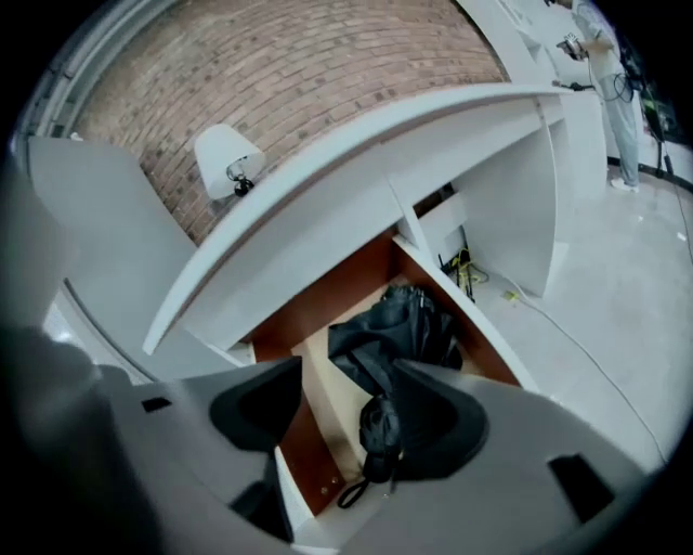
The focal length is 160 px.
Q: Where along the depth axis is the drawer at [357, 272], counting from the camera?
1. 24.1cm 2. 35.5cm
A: 1
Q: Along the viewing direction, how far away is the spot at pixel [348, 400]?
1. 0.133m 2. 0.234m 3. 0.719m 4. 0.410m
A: 2
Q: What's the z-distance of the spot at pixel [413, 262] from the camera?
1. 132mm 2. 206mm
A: 2
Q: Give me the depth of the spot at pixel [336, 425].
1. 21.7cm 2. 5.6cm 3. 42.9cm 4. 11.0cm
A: 1
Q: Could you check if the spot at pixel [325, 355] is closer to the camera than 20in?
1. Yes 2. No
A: 1
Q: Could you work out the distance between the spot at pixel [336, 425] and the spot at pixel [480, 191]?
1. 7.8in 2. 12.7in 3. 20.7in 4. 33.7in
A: 4
